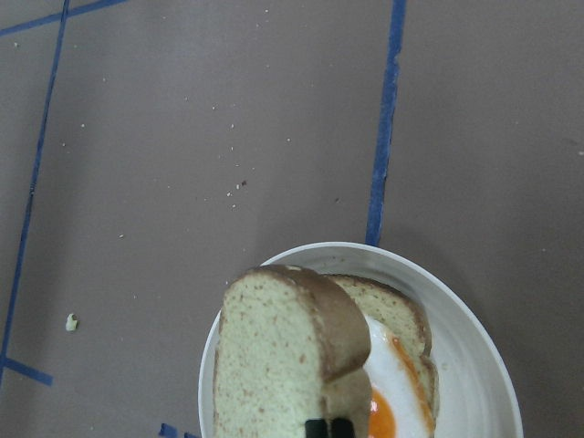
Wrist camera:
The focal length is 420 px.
How far is the spot at pixel (64, 42) from where the picture was taken? Roughly is fine.
Answer: It's 486 millimetres away.
How far is the spot at pixel (295, 195) to the spot at pixel (28, 43)? Roughly is fine.
Answer: Close to 441 millimetres.
In terms of distance to the camera, which is greater: the spot at pixel (480, 237) or the spot at pixel (28, 43)?
Answer: Farther: the spot at pixel (28, 43)
What depth does the camera see the spot at pixel (328, 309) at? Roughly is fine.
Answer: Close to 147 millimetres.
Which of the spot at pixel (295, 195) and the spot at pixel (123, 84) is at the front, depth-wise?
Answer: The spot at pixel (295, 195).
Please report the distance between the lens and the spot at pixel (88, 283). Roughly is fine.
Answer: Depth: 411 millimetres.
Can you estimate how far the spot at pixel (123, 84) is from the spot at pixel (480, 237)? Roughly is fine.
Answer: I'd say 363 millimetres.
